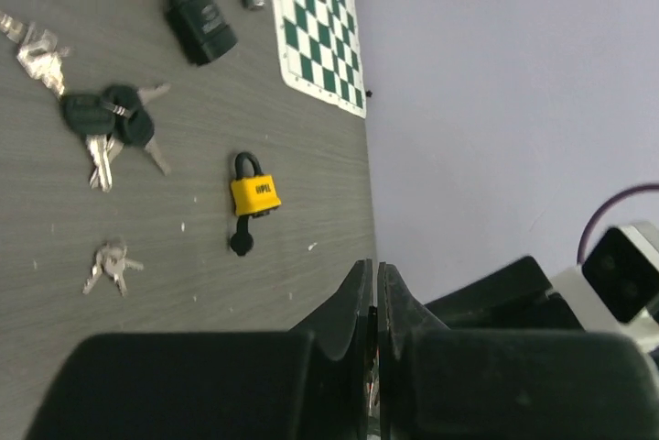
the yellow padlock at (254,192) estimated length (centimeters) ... 7.0
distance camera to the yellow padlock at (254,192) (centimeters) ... 39.6
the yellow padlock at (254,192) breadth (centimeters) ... 4.3
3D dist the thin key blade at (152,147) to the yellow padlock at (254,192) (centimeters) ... 10.7
